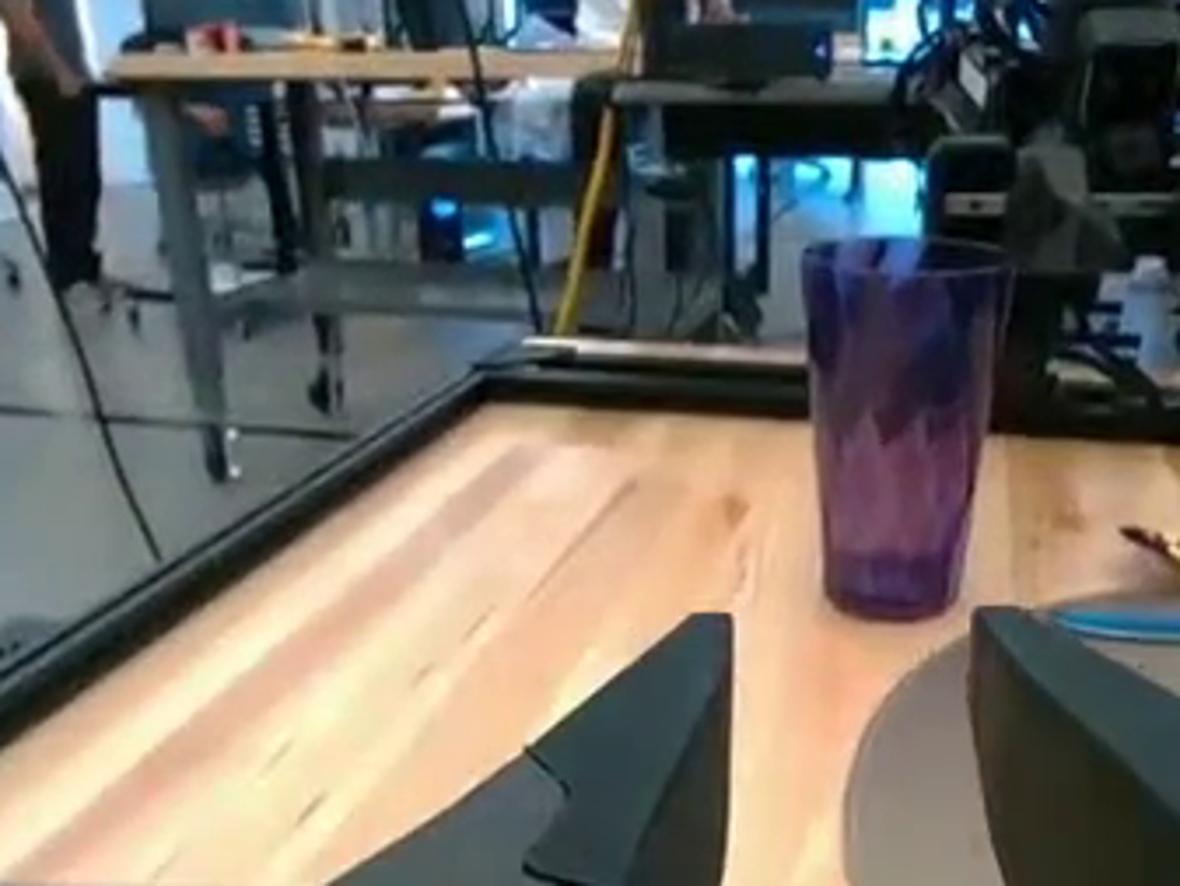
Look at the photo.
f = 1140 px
width (the purple cup at column 905, row 295): 0.074 m
the purple cup at column 905, row 295 length estimate: 0.170 m
